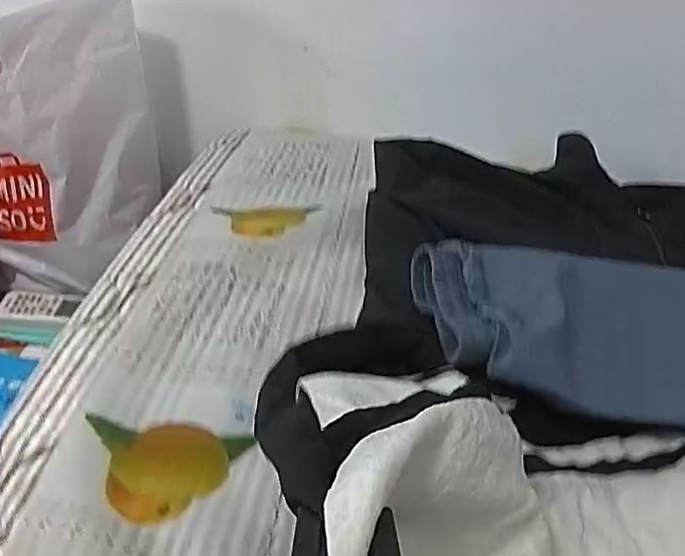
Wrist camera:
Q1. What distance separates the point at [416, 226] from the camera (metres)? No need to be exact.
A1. 0.42 metres

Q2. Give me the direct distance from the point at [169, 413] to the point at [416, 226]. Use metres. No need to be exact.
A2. 0.22 metres

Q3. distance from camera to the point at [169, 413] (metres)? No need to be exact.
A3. 0.27 metres

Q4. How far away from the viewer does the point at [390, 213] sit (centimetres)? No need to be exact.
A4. 44 centimetres

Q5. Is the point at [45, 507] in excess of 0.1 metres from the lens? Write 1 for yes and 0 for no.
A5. 1

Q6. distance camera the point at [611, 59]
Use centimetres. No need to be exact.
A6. 55 centimetres

